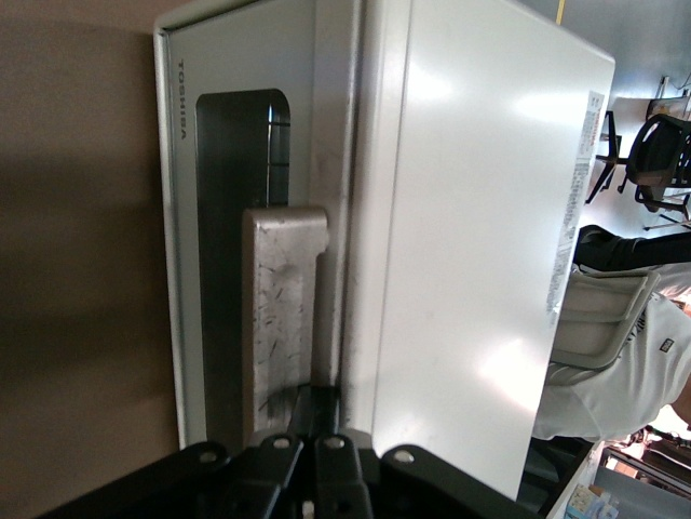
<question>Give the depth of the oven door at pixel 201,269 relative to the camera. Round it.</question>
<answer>0.25 m</answer>
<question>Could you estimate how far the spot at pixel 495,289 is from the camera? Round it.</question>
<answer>0.21 m</answer>
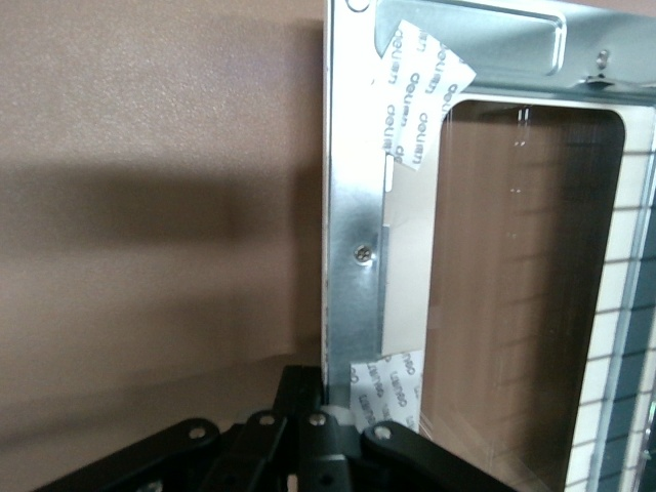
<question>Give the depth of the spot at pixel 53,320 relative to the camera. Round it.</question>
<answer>0.13 m</answer>
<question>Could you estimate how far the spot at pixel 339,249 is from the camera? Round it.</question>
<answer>0.12 m</answer>
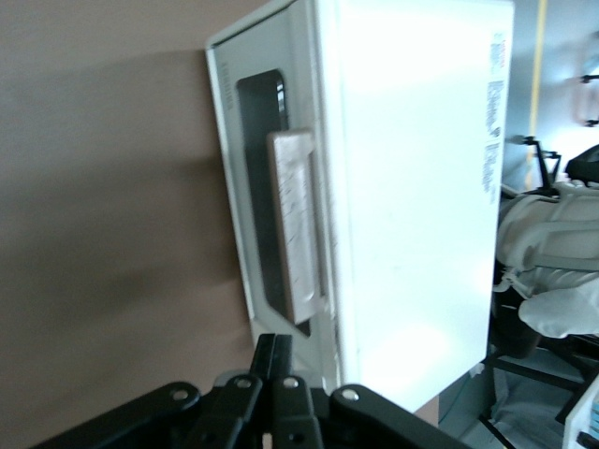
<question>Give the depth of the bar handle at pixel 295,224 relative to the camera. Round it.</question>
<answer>0.24 m</answer>
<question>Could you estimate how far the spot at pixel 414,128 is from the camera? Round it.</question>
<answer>0.26 m</answer>
